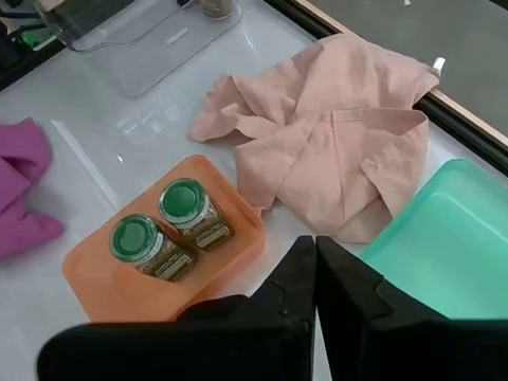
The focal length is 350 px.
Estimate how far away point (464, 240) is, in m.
0.370
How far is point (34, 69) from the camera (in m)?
0.560
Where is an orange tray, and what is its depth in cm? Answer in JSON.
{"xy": [122, 295], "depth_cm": 38.3}
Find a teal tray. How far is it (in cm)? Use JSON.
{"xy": [476, 252], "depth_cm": 36.6}
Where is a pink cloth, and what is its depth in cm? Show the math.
Position in the image: (331, 159)
Opposite edges: (216, 83), (421, 170)
Size in pixels = √((421 − 216)² + (170 − 83)²) = 223 px
True size ≈ 28.7 cm
Depth = focal length × true size ÷ size in pixels = 350 × 28.7 ÷ 223 = 45.0 cm
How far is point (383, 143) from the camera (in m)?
0.399
